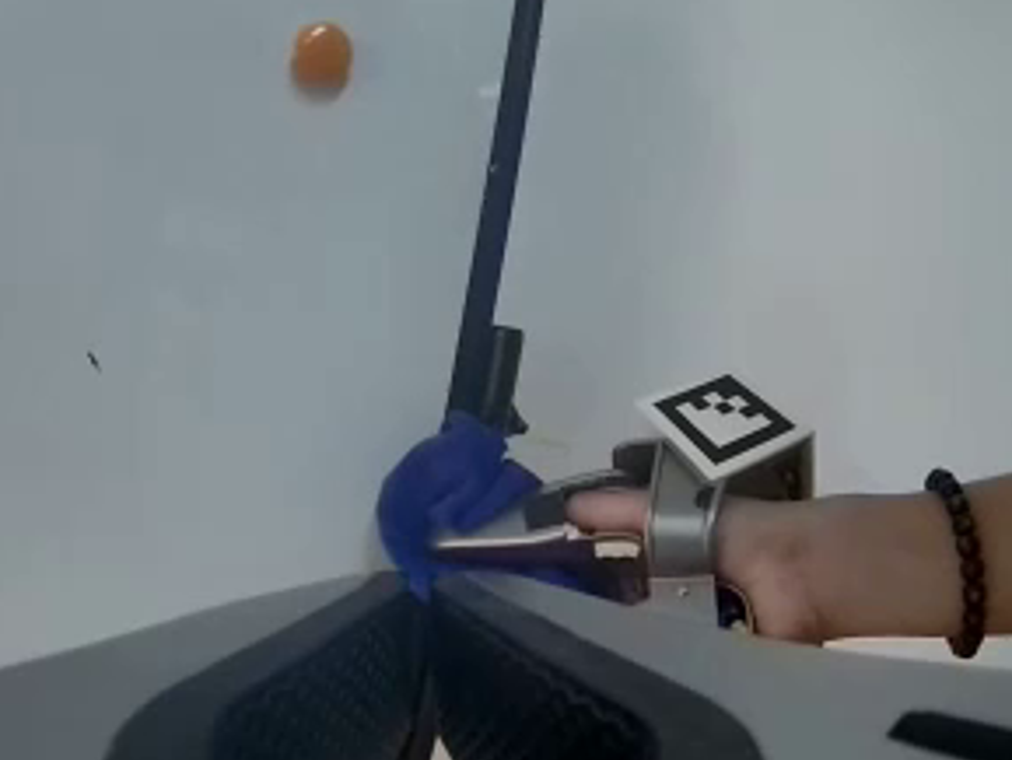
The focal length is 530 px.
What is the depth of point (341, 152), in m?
0.26
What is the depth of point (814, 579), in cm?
18.5
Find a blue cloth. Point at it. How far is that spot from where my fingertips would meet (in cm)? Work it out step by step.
Where the fingertips would meet: pixel (475, 558), depth ~ 11.0 cm
Blue cloth: pixel (456, 478), depth ~ 27.6 cm
Forward = object depth - fingertip depth = 27.6 - 11.0 = 16.6 cm
Right of the fingertips ~ 0.1 cm
Down from the fingertips ~ 3.4 cm
Distance = sqrt(forward**2 + right**2 + down**2) = sqrt(16.6**2 + 0.1**2 + 3.4**2) = 16.9 cm
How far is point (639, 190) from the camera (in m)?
0.65
